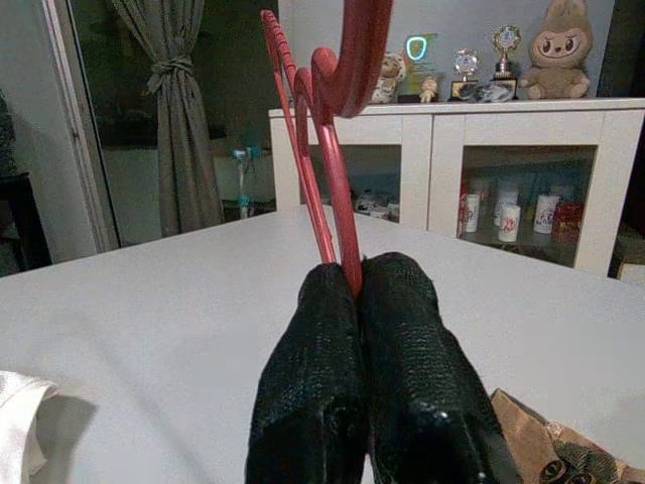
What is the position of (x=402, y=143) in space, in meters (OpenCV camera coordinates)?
(0.194, -0.225, 0.939)

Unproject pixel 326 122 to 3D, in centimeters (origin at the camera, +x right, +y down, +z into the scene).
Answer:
(0.2, -2.6, 9.1)

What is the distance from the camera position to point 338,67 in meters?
0.07

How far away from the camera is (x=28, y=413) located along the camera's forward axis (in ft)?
0.83

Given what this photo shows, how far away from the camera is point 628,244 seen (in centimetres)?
89.9

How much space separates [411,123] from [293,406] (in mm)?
931

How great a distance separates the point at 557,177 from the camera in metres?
0.93

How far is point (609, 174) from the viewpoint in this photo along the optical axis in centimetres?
83.6

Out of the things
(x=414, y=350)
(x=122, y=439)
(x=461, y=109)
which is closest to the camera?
(x=414, y=350)

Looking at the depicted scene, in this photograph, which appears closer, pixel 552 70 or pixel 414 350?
pixel 414 350

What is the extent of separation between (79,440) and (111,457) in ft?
0.10

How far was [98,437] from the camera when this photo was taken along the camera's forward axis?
10.90 inches

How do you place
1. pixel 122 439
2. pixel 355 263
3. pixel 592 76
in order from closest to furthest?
1. pixel 355 263
2. pixel 122 439
3. pixel 592 76

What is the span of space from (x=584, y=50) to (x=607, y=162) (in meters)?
0.38

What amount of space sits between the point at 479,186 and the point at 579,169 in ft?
0.69

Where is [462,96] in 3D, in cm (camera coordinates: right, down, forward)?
(32.8, -33.1, 92.3)

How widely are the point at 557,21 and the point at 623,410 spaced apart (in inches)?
42.47

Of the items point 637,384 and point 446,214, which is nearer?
point 637,384

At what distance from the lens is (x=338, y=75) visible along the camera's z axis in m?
0.07

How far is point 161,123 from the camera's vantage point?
141.6cm

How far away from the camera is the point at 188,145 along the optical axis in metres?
1.43

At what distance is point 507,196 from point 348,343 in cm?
103.7

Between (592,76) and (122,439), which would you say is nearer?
(122,439)
